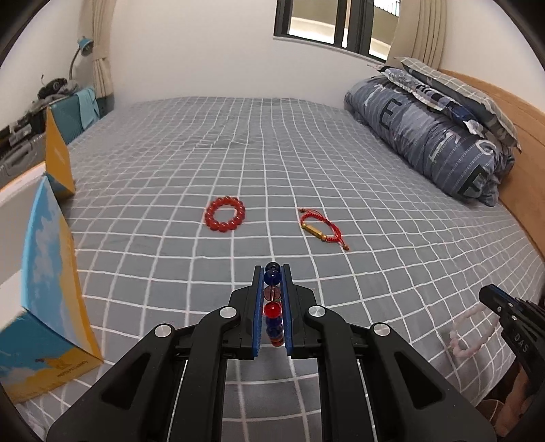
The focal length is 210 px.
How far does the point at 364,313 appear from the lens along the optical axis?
0.680 ft

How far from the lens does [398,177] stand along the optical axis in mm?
546

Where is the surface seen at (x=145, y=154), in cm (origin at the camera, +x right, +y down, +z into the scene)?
(-36.3, -19.9, 50.2)

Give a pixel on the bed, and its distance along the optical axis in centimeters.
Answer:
[307,143], 67.0 centimeters

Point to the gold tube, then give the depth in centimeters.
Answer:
(311,229), 29.9 centimeters

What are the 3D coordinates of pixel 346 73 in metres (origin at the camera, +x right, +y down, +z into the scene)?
(0.431, -0.864, 0.918)

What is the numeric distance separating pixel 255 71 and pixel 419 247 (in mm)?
1106

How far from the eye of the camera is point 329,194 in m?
0.403

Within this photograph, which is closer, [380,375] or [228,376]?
[380,375]

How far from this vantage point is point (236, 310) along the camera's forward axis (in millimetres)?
74

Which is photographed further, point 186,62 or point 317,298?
point 186,62

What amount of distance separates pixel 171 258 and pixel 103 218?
17.4 cm

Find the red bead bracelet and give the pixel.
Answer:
[225,214]

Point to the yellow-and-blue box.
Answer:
(51,288)

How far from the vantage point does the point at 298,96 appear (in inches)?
40.08

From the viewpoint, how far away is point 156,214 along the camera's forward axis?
301 mm

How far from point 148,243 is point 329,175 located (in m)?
0.411

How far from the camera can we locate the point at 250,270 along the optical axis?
24.0 centimetres

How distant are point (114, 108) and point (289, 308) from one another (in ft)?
4.841

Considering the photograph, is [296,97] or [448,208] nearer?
[448,208]

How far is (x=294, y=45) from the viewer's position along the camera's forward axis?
813 mm
